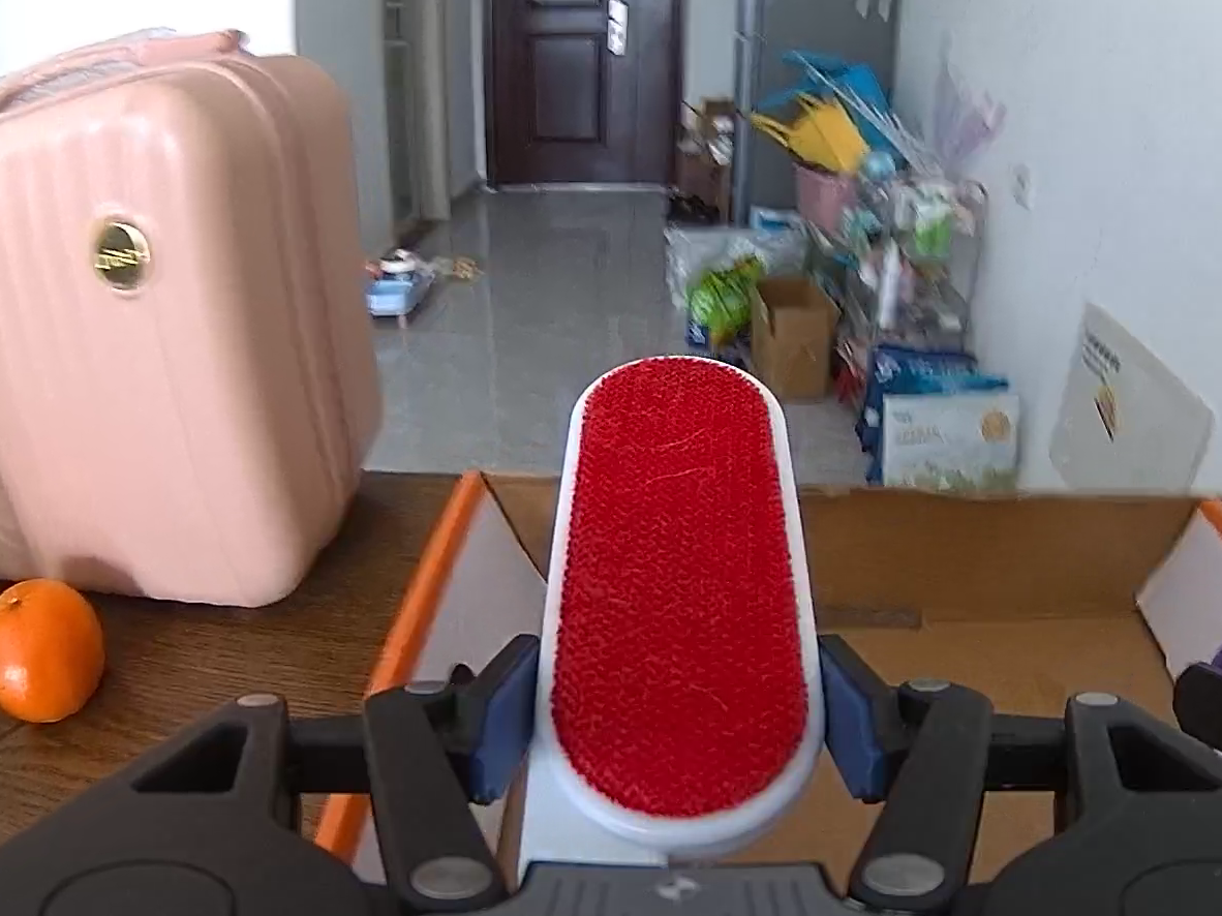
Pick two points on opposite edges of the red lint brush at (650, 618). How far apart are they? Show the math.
True size ~ 5.0 cm
Edges: (545, 608), (815, 636)
Size in the image = sqrt((815 - 545)**2 + (636 - 608)**2) = 271 px
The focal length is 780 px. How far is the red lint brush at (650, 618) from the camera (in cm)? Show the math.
Distance from the camera = focal length * true size / size in the image = 780 * 5.0 / 271 = 14.4 cm
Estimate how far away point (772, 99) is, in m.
2.397
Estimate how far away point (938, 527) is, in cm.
30.5
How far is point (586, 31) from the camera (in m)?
3.824
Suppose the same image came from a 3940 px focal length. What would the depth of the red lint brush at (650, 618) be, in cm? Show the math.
Distance from the camera = focal length * true size / size in the image = 3940 * 5.0 / 271 = 72.7 cm
